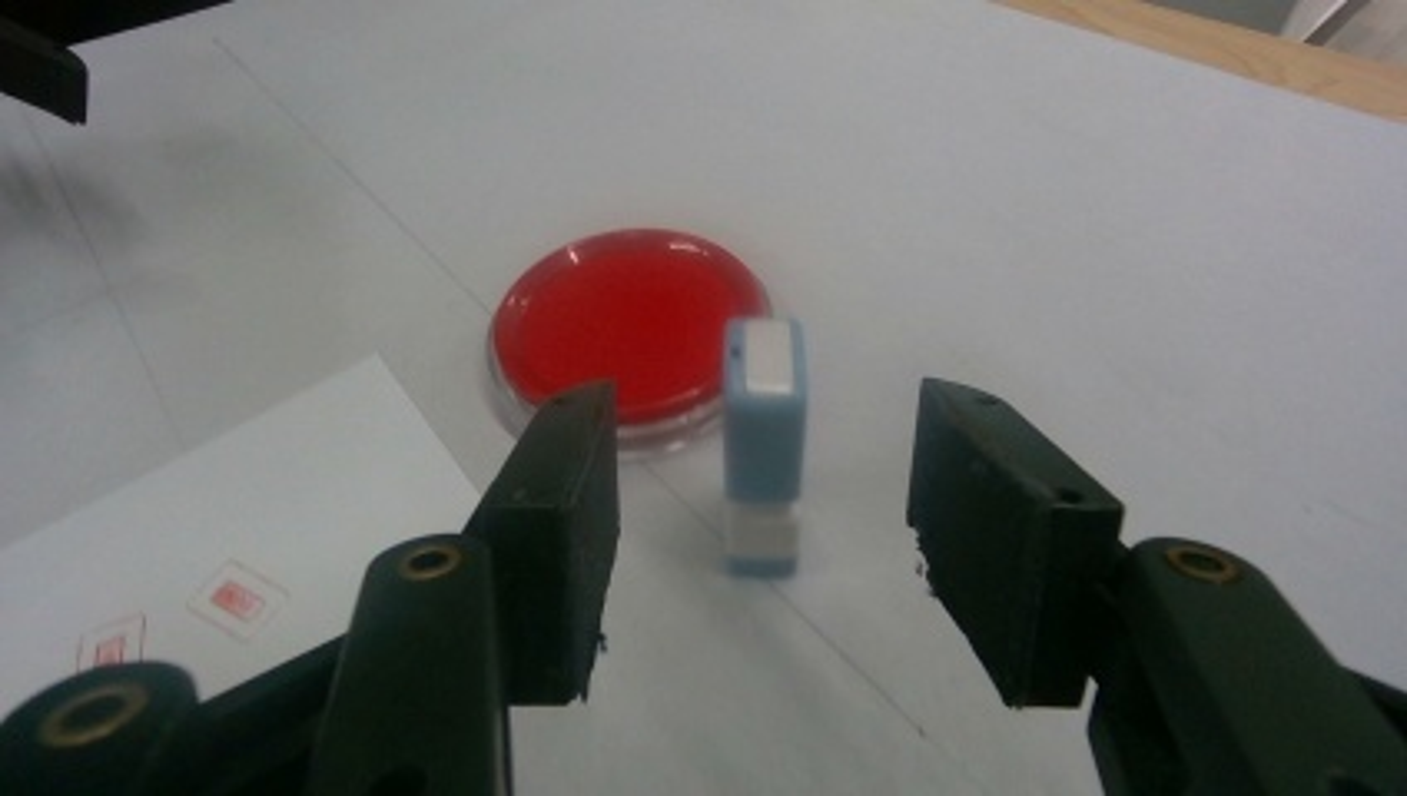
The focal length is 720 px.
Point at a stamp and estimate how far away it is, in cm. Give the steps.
Position in the image: (764, 449)
Edge pixels: (725, 449), (801, 449)
Size in the image = 801 - 725 = 76 px
Physical size ≈ 1.4 cm
Depth = focal length · physical size / size in the image = 720 · 1.4 / 76 = 13.3 cm
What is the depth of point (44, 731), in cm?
5.1
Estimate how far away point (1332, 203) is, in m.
0.238
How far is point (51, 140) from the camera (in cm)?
32.2
